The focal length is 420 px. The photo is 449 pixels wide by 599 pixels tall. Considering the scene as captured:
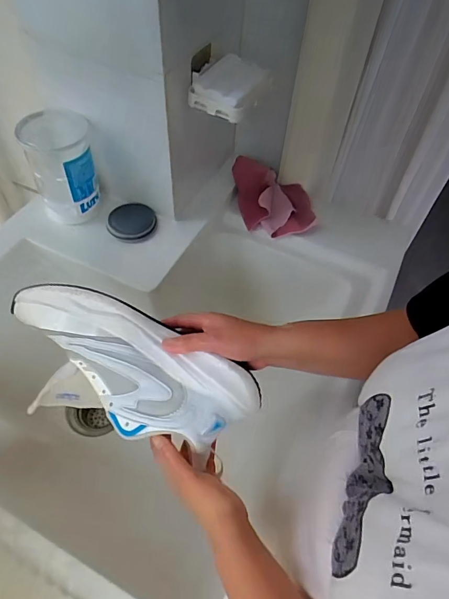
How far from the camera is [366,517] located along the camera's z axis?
288 mm

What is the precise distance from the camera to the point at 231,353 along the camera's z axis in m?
0.453

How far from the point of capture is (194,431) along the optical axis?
1.453 feet

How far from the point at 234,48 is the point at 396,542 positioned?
786mm

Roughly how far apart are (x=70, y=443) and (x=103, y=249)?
1.150 feet

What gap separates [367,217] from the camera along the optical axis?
1117mm

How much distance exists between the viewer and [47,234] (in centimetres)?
70.1

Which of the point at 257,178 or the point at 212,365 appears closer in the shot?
the point at 212,365

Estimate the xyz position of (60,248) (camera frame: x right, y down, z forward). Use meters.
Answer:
(-0.281, -0.087, 0.715)

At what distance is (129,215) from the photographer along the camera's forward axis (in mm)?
712

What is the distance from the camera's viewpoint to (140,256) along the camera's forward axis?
0.750 meters

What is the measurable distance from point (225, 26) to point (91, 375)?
572mm

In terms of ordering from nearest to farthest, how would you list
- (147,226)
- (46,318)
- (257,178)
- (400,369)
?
(400,369)
(46,318)
(147,226)
(257,178)

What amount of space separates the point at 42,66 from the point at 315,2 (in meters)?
0.471

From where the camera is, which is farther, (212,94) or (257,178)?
(257,178)

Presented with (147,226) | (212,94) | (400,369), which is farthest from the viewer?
(147,226)

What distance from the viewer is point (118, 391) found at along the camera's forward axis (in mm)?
442

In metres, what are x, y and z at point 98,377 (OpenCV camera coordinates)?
(-0.136, 0.084, 0.449)

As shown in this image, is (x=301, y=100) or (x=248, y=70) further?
(x=301, y=100)

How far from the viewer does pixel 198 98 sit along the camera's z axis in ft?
1.825

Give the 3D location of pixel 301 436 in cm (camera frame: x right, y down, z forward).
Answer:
(11.1, 19.7, 59.8)

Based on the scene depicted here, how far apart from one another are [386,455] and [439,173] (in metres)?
0.891

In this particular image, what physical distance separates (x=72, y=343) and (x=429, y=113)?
0.887 metres
